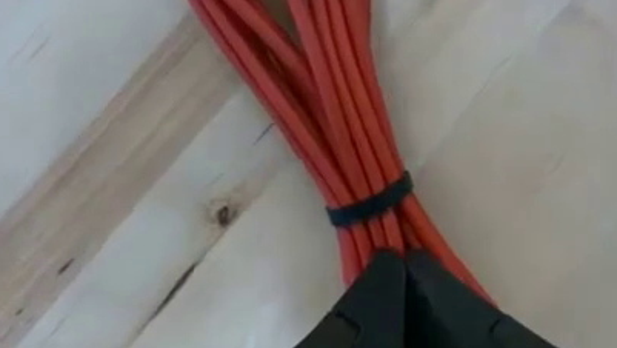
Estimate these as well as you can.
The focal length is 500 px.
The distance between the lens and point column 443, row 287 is 83 mm.
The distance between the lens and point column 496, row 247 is 121 mm.
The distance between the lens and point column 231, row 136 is 127 mm.
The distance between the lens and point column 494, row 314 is 72 mm.
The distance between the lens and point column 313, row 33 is 112 mm.
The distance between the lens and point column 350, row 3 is 112 mm.
